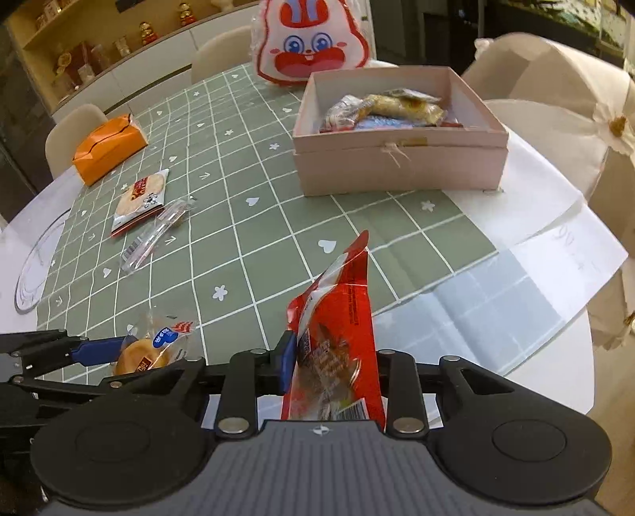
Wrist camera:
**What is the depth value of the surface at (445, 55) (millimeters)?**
1623mm

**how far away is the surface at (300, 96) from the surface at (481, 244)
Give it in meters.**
0.396m

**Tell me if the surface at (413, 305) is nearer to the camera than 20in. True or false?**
true

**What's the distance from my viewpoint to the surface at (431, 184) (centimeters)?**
25.9cm

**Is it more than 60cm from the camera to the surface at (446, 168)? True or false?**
false

